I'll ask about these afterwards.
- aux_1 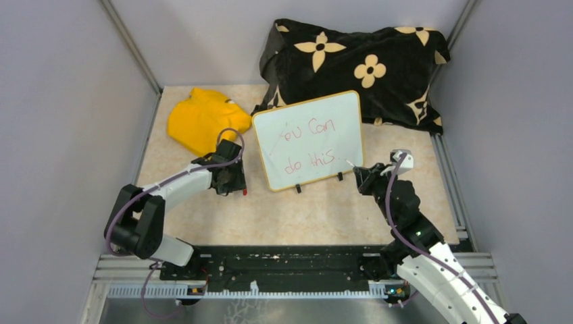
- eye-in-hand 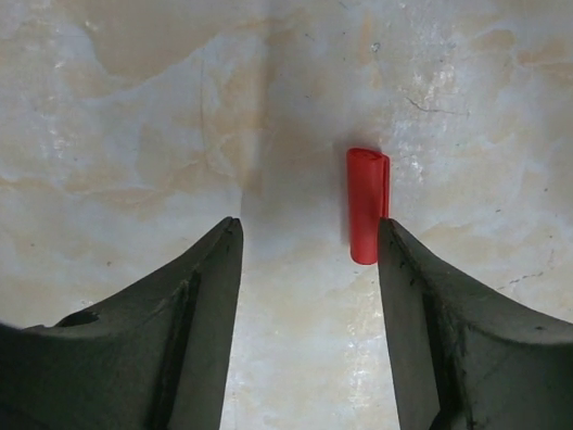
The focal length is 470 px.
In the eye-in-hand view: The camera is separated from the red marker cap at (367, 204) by 15.6 centimeters.
